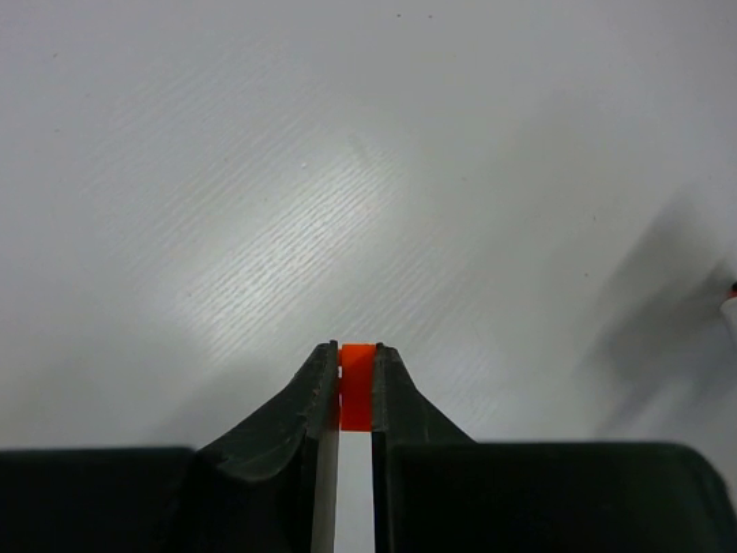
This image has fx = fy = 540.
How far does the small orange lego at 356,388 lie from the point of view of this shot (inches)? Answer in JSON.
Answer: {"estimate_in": 5.2}
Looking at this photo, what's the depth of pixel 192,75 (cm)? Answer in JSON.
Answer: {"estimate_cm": 28.8}
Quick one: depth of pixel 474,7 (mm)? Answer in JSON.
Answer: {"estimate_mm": 357}
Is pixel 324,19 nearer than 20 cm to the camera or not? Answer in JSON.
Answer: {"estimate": false}
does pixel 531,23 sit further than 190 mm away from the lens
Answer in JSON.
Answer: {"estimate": true}
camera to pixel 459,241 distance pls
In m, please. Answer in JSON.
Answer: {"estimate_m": 0.329}
